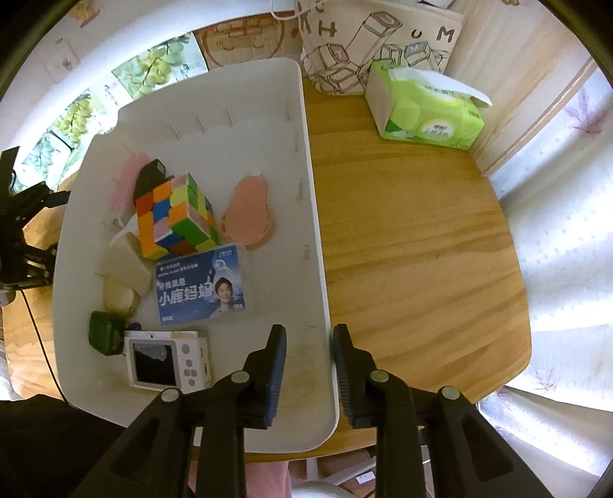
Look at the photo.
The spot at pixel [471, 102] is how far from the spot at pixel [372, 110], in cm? 12.5
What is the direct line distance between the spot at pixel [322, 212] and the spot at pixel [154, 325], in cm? 19.1
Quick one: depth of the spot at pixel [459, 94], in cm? 17.2
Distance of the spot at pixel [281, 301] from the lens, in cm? 19.4
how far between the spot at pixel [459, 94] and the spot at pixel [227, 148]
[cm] 27.7
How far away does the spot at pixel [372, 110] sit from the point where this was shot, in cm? 23.3
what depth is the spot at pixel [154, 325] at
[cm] 18.6
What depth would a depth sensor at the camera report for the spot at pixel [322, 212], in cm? 20.5
